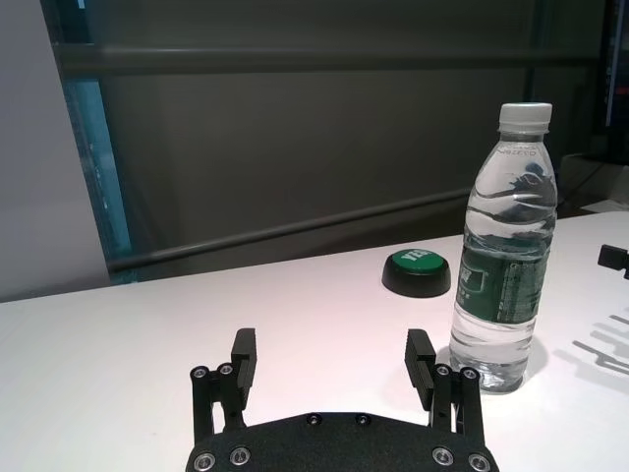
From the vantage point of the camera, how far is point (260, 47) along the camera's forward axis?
723 mm

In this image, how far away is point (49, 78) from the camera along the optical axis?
52.2cm

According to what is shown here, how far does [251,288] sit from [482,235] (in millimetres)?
347

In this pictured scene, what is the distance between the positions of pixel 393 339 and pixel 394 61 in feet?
2.23

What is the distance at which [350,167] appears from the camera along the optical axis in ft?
2.93

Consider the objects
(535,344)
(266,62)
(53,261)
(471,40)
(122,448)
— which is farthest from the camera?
(471,40)

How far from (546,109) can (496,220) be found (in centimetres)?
8.3

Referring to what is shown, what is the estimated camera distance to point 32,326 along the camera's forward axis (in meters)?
0.49

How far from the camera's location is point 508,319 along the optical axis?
1.011ft

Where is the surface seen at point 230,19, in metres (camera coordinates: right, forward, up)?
(-0.147, 0.694, 0.393)

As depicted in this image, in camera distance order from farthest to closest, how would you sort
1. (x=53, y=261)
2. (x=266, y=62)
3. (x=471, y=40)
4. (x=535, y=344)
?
1. (x=471, y=40)
2. (x=266, y=62)
3. (x=53, y=261)
4. (x=535, y=344)

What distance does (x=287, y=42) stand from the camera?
74.8 cm

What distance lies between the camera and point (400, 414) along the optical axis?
314 mm

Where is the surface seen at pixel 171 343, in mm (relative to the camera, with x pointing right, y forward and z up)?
(-158, 434, -122)

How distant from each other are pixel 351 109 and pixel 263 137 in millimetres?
217

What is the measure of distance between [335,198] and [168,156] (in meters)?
0.38

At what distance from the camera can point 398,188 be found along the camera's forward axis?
979 millimetres

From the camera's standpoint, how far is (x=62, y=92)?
0.54 metres

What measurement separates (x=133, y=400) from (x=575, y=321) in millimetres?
469

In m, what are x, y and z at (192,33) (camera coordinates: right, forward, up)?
(-0.208, 0.668, 0.352)

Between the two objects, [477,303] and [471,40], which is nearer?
[477,303]

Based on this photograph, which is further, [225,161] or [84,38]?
[225,161]

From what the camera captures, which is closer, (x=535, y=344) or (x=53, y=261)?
(x=535, y=344)
